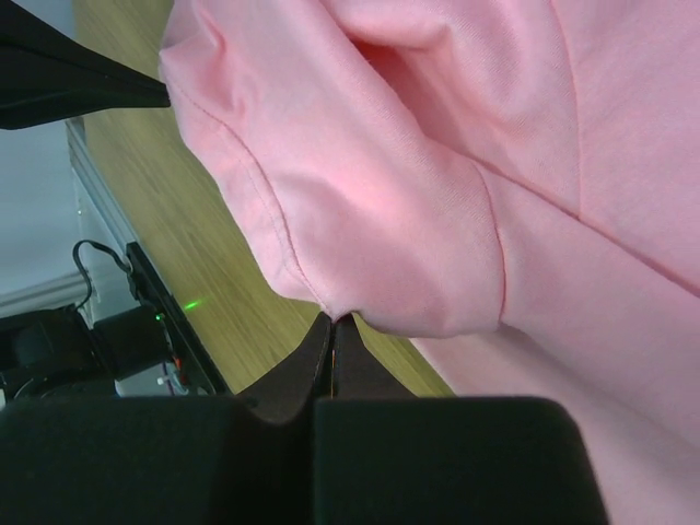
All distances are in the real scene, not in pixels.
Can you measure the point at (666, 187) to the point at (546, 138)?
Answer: 3.1 centimetres or so.
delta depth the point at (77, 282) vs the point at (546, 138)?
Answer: 54.3 centimetres farther.
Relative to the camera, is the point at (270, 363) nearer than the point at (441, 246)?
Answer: no
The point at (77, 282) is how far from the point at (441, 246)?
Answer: Estimated: 69.3 centimetres.
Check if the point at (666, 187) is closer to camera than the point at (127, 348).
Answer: yes
